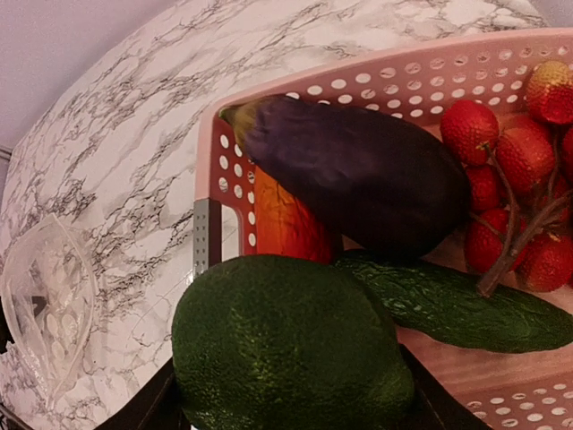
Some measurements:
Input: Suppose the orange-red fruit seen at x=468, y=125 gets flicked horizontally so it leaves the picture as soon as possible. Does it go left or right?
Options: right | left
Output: right
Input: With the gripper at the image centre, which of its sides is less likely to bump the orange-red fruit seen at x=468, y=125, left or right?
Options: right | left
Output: left
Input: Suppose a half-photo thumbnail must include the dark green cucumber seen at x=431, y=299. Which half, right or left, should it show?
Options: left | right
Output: right
